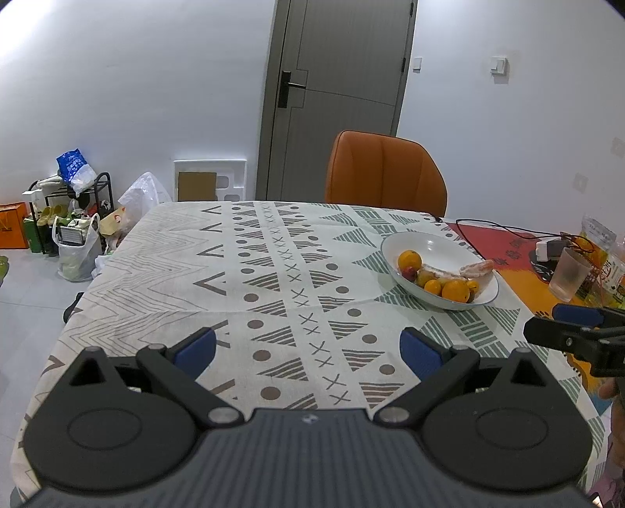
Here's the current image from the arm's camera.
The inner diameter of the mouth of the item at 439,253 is 8 inches.
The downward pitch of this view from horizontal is 31°.
